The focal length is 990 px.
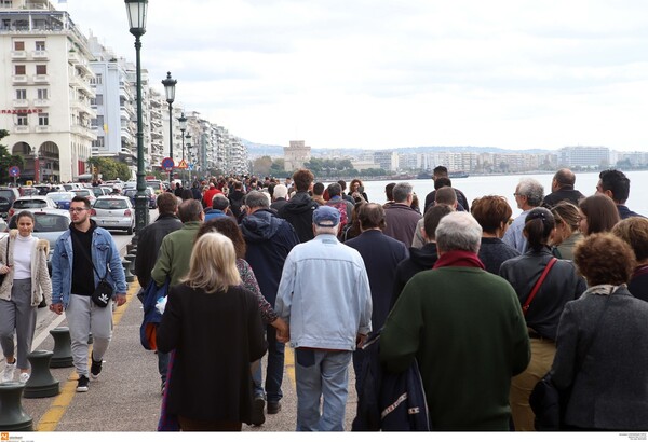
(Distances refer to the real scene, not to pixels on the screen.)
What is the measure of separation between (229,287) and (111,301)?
4.41 meters

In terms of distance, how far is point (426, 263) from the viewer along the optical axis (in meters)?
6.10

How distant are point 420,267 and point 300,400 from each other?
4.25 feet

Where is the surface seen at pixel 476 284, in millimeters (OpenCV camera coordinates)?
(743, 307, 4816)

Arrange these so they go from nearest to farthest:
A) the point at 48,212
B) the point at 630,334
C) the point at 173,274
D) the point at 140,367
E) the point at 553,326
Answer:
the point at 630,334 → the point at 553,326 → the point at 173,274 → the point at 140,367 → the point at 48,212

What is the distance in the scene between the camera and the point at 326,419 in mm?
6457

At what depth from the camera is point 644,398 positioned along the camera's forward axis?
466 cm

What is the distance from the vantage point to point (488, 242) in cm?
661

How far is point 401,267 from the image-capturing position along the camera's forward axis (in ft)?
20.0

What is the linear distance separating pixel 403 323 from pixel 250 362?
125 centimetres

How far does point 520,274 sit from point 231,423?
187 centimetres

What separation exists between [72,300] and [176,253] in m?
1.63

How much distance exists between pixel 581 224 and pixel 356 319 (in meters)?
1.78

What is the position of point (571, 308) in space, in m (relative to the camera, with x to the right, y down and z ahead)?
(1.20, 0.43, 4.81)

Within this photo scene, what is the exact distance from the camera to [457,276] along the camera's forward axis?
4836 mm

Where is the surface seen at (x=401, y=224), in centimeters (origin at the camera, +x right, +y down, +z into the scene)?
(79, 4, 1013)

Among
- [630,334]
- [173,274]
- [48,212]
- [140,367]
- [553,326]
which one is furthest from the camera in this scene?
[48,212]

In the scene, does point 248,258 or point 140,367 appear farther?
point 140,367

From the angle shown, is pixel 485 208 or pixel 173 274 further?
pixel 173 274

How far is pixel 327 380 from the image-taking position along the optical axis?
6.47 m

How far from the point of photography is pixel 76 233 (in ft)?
31.0

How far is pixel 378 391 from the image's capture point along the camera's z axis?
4828 mm

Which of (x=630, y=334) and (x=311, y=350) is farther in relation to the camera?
(x=311, y=350)
